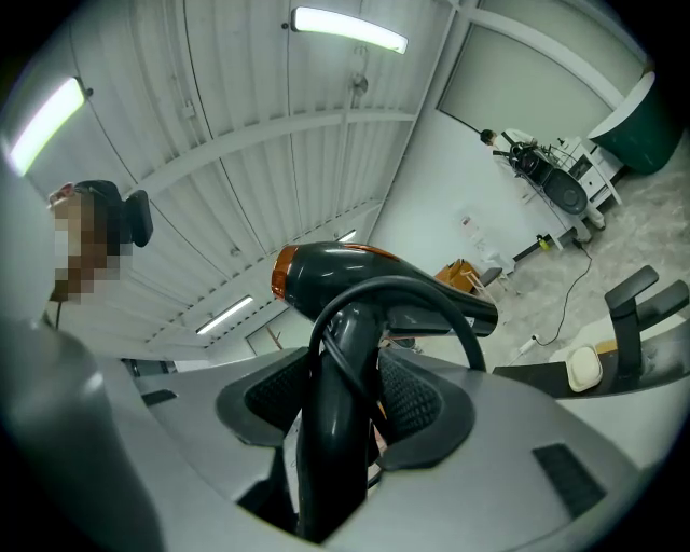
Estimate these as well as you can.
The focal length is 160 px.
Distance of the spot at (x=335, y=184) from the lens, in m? around 2.429 m
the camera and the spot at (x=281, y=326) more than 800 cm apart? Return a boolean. false
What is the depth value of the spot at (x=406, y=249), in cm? around 392.6 cm
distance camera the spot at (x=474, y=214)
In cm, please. around 219.7 cm
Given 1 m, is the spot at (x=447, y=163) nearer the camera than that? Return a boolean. false
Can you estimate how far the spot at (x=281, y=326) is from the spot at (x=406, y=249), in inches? around 152.7 in
